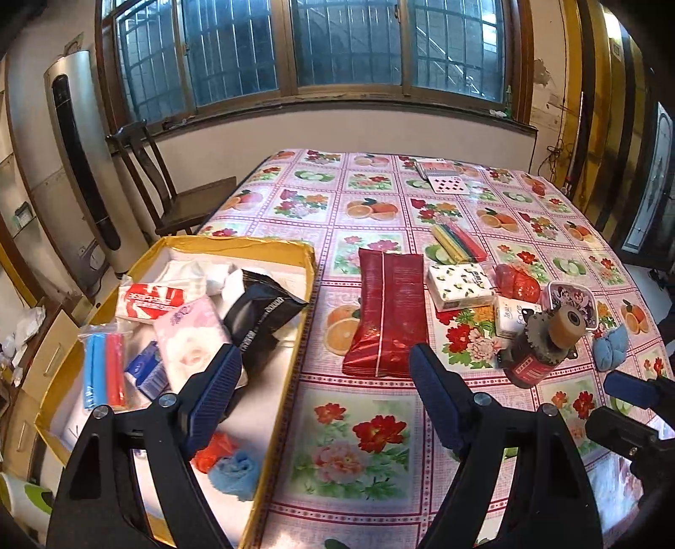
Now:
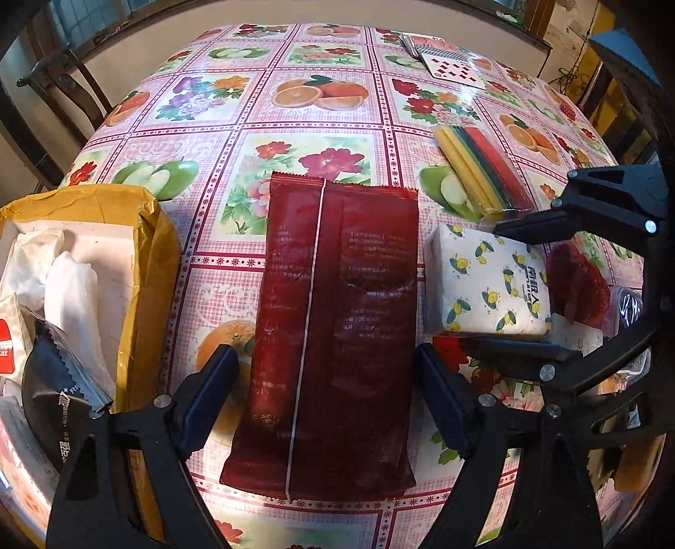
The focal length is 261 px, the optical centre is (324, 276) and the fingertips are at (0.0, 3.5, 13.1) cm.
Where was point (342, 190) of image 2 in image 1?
[391, 255]
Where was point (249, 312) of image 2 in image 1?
[353, 302]
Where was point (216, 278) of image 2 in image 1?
[334, 289]
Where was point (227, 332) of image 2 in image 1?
[343, 309]
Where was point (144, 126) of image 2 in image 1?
[268, 216]
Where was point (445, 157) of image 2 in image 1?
[438, 240]
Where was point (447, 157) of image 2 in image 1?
[438, 240]
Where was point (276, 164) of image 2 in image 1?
[356, 246]
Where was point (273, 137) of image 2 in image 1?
[351, 234]
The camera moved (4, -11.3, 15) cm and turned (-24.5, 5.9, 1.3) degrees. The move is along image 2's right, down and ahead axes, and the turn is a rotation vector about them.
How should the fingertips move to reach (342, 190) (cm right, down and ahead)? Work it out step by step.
Same point in image 1: (391, 255)
Lens distortion: small
With the camera's turn undone = (391, 255) rotated by (24.5, -5.9, -1.3) degrees = (368, 131)
Shift in y = 131 - 190 = -59 px
Pixels from centre = 131 - 276 = -145 px
Depth = (focal length × move down - pixels from centre × move ahead) / shift = (261 × (-11.3) - (-145) × 15) / (-59) = (-2949.3 - (-2175)) / (-59) = -774.3 / (-59) = 13.1 cm
Right of the camera ≈ 1.0 cm
Down from the camera ≈ -4.5 cm
From the fingertips = (right, down, depth) - fingertips = (1.0, -4.5, 13.1) - (0.0, 3.5, 13.1) = (1.0, -8.0, 0.0) cm
If I closed now, would that point be between the fingertips? no
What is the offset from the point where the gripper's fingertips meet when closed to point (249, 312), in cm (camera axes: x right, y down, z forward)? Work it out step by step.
Same point in image 1: (353, 302)
Lens distortion: small
With the camera's turn undone = (353, 302) rotated by (24.5, -5.9, -1.3) degrees = (326, 187)
Shift in y = 187 - 312 = -125 px
Pixels from centre = 187 - 276 = -89 px
Depth = (focal length × move down - pixels from centre × move ahead) / shift = (261 × (-11.3) - (-89) × 15) / (-125) = (-2949.3 - (-1335)) / (-125) = -1614.3 / (-125) = 12.9 cm
Right of the camera = (x - centre x) × depth / focal length = (249 - 324) × 12.9 / 261 = -3.7 cm
Down from the camera = (y - centre y) × depth / focal length = (312 - 276) × 12.9 / 261 = 1.8 cm
From the fingertips = (right, down, depth) - fingertips = (-3.7, 1.8, 12.9) - (0.0, 3.5, 13.1) = (-3.7, -1.7, -0.2) cm
If I closed now, would that point be between the fingertips? maybe
